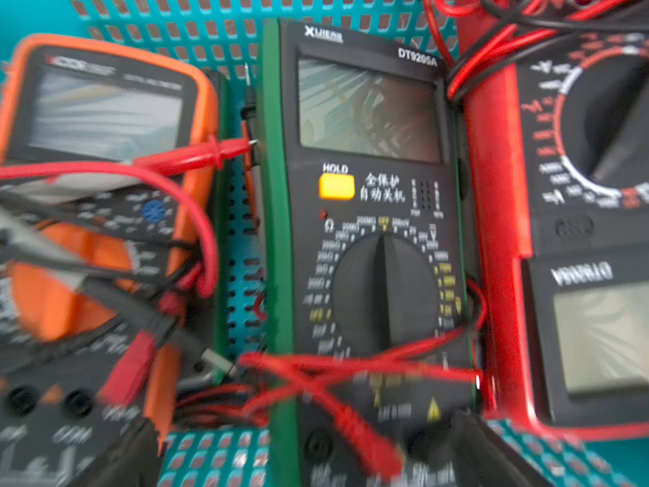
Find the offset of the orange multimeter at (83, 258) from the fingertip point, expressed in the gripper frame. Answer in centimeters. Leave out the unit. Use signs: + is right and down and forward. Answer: (-8.1, -3.0, +4.2)
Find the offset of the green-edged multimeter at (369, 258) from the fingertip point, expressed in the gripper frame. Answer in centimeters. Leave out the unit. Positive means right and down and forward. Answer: (+2.3, -3.2, +3.9)
